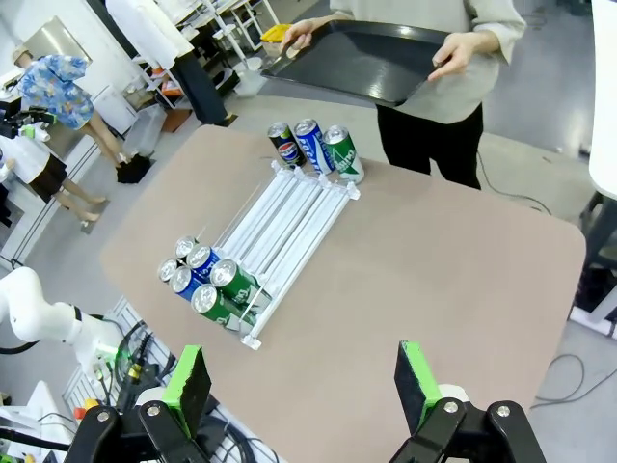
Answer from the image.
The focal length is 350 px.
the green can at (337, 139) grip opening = 0.051 metres
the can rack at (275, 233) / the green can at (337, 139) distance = 0.242 metres
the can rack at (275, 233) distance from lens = 0.752 metres
